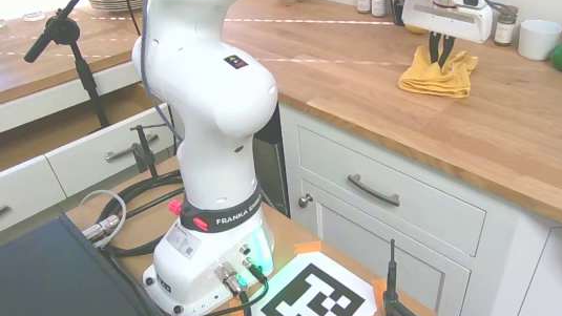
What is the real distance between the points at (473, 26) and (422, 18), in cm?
11.7
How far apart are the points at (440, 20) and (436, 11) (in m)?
0.023
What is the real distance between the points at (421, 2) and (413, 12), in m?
0.031
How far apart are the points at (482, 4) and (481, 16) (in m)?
0.024
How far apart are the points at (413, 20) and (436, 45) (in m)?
0.079
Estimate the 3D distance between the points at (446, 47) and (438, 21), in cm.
6.5
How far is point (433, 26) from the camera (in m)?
0.929
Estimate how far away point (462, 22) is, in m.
0.883
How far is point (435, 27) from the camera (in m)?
0.927
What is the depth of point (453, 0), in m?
0.851
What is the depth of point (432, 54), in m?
0.972
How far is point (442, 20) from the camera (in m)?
0.908
